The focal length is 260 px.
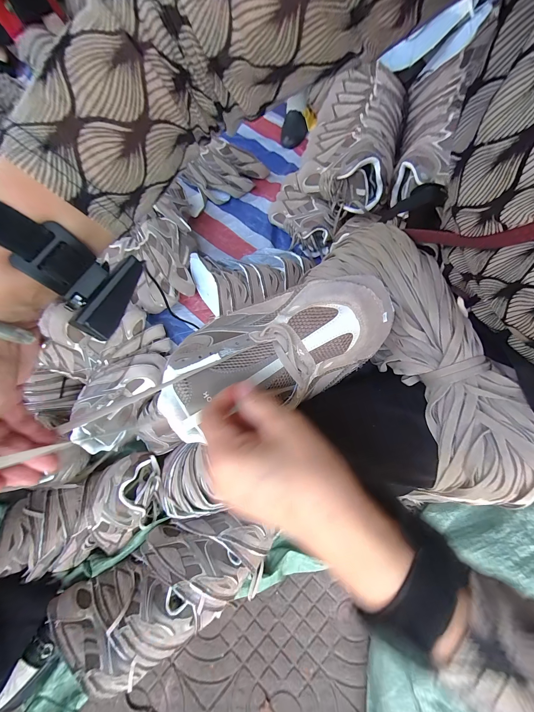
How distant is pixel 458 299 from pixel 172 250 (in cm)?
77.3

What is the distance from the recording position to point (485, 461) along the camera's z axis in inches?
9.51

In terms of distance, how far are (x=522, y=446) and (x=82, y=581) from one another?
35.00 inches

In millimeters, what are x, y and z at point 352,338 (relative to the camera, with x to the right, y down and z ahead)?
(84, -18, 255)

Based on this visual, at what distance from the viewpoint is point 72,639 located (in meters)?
0.530

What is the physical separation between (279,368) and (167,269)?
26.70 inches

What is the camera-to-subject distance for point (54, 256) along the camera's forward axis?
15.4 cm

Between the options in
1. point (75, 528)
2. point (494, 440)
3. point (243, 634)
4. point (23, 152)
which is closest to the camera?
point (23, 152)

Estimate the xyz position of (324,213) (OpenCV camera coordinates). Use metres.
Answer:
(0.163, -0.402, 0.730)

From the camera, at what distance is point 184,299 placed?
2.934 feet

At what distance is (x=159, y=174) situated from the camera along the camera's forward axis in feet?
0.599

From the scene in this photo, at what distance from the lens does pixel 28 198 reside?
142 mm

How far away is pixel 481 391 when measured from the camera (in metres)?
0.232

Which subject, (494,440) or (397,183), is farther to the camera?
(397,183)

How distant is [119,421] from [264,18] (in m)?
0.713

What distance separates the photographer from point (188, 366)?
0.246 meters

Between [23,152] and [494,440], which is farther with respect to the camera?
[494,440]

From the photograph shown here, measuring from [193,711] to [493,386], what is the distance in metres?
0.950

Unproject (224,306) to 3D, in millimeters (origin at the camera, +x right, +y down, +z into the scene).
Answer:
(-117, -136, 712)

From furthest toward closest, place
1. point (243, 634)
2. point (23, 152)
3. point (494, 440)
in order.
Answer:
1. point (243, 634)
2. point (494, 440)
3. point (23, 152)

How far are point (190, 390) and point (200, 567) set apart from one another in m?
0.506

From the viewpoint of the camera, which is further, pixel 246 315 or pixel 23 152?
pixel 246 315

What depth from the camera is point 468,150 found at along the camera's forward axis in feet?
0.516
